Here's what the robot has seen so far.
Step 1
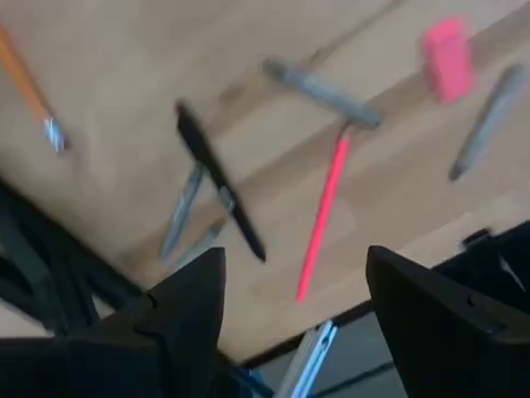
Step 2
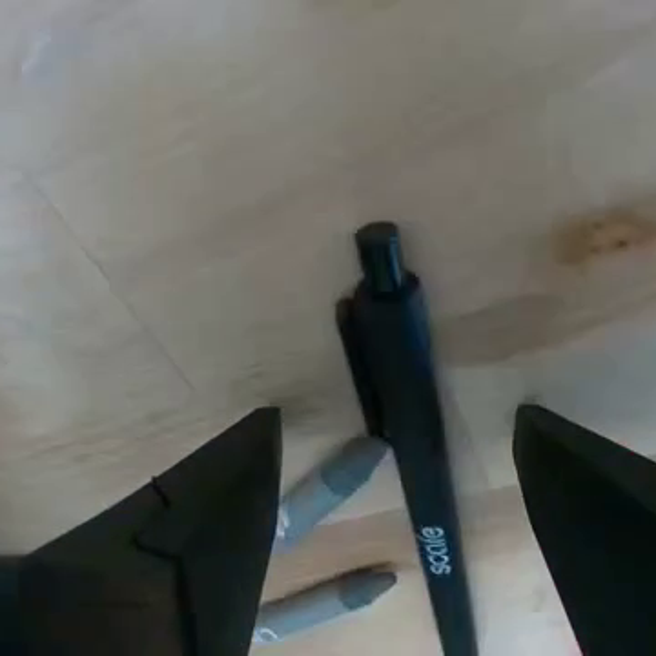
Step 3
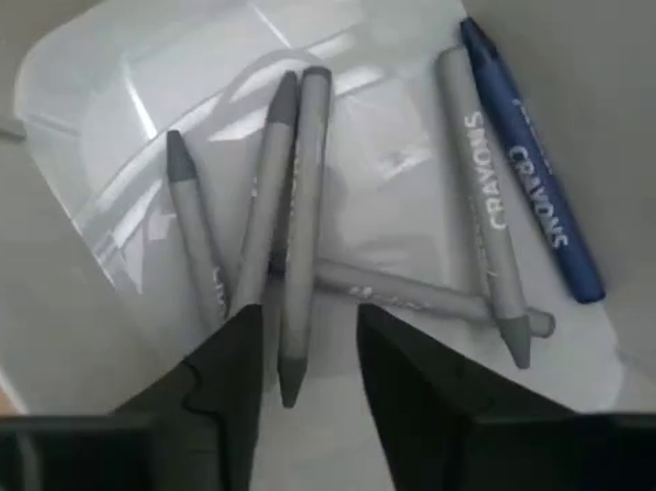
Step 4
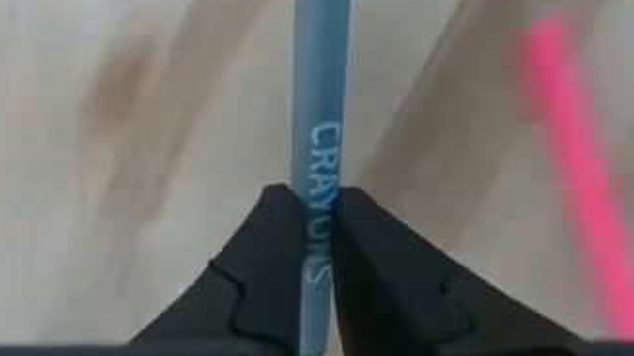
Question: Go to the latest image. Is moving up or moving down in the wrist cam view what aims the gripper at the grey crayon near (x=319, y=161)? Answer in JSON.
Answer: {"result": "up"}

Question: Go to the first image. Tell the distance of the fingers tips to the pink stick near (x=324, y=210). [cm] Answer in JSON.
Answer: {"result_cm": 17.3}

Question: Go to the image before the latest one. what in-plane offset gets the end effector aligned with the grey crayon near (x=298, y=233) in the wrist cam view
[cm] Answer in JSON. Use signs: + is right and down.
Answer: {"right_cm": -0.3, "down_cm": -2.1}

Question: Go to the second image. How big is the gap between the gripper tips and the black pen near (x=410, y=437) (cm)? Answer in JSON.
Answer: {"result_cm": 0.3}

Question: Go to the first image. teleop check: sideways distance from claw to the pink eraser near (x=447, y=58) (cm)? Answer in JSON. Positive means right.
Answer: {"right_cm": 10.4}

